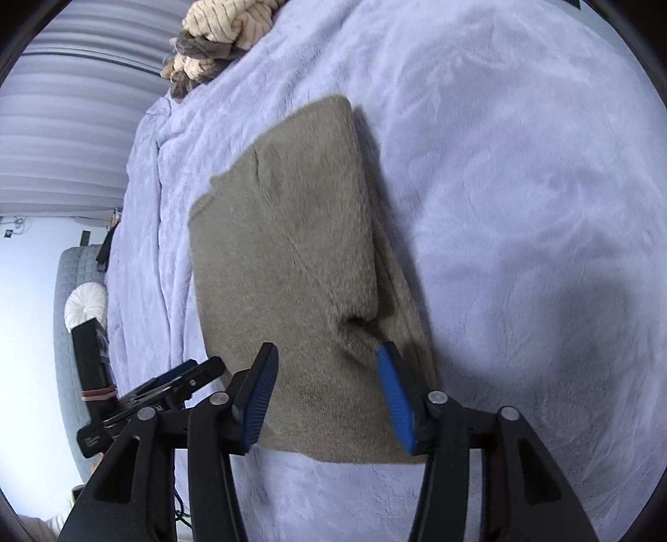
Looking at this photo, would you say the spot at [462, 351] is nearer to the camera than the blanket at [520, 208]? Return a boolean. False
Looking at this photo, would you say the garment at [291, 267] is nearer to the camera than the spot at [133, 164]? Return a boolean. True
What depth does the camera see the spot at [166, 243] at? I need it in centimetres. 38.9 cm
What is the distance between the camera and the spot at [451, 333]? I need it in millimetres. 115 mm
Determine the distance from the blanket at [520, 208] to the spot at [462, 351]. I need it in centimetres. 7.5 cm
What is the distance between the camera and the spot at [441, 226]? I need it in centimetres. 11.8 cm
